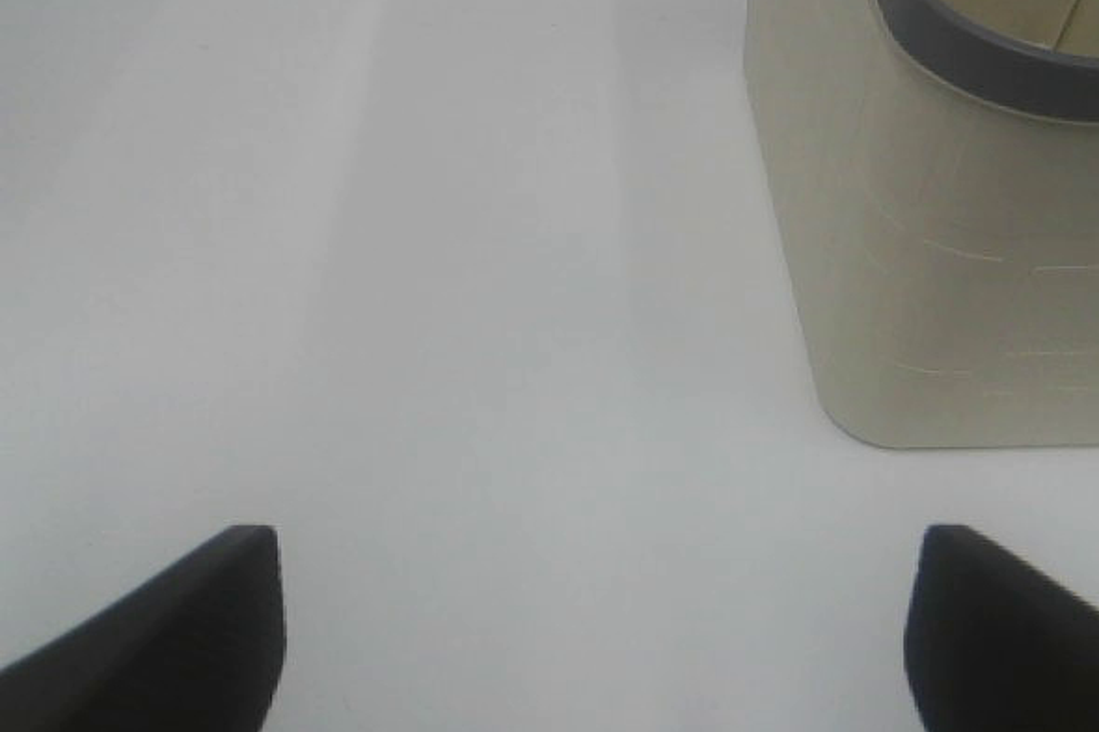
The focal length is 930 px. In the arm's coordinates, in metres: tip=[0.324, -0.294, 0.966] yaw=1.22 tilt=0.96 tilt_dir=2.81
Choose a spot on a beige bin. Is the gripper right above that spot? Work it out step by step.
Beige bin: at (969, 289)
Where the gripper would land: below the image
Error right in the image ≈ 0.129 m
Error up in the image ≈ 0.154 m
Image right, in the arm's axes = (cos(yaw), sin(yaw)) = (cos(1.22), sin(1.22)) = (0.344, 0.939)
Image up, in the arm's axes = (-sin(yaw), cos(yaw)) = (-0.939, 0.344)
Move = error right × image right + error up × image up = 0.129 × (0.344, 0.939) + 0.154 × (-0.939, 0.344) = (-0.100, 0.174) m
New position = tip + move = (0.324, -0.294) + (-0.100, 0.174) = (0.224, -0.120) m
Distance to move = √((-0.100)² + 0.174²) = 0.201 m
Lined up (within 0.02 m)? 0.201 ≥ 0.02, so no
